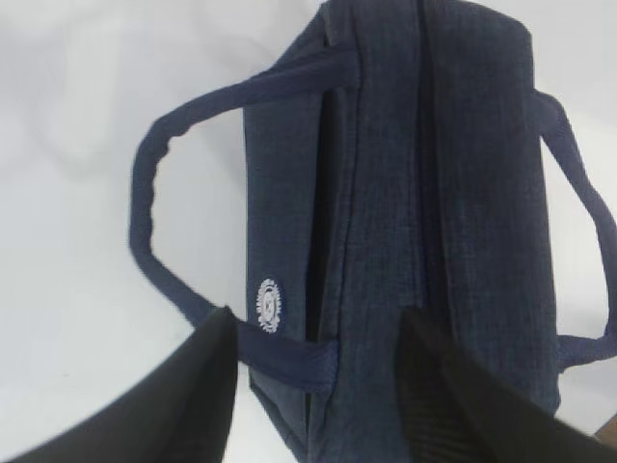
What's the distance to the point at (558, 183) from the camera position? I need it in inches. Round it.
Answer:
15
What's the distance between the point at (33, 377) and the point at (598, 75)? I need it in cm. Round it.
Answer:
48
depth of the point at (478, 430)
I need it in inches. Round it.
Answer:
3
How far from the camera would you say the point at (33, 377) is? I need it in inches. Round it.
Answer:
12
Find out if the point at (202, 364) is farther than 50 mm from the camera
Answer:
Yes.
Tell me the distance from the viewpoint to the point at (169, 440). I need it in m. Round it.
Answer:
0.07
